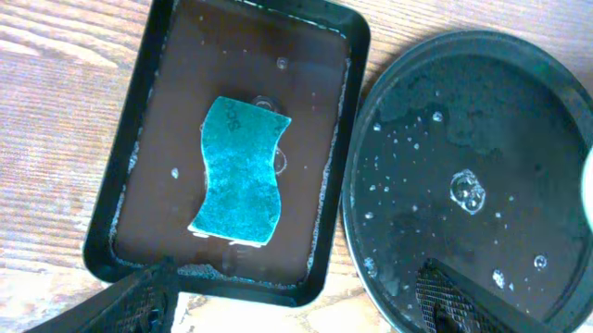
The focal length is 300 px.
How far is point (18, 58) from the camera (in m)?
0.247
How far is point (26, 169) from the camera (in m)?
0.244
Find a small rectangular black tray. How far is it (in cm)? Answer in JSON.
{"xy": [232, 24], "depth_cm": 28.2}
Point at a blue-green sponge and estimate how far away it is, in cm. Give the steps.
Location: (244, 129)
Opposite edges: (231, 239), (250, 104)
Span in the image = sqrt((250 - 231)^2 + (239 - 104)^2) = 136 px
Actual span: about 11.4 cm
Distance = focal length * actual span / span in the image = 300 * 11.4 / 136 = 25.1 cm
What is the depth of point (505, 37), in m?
0.337
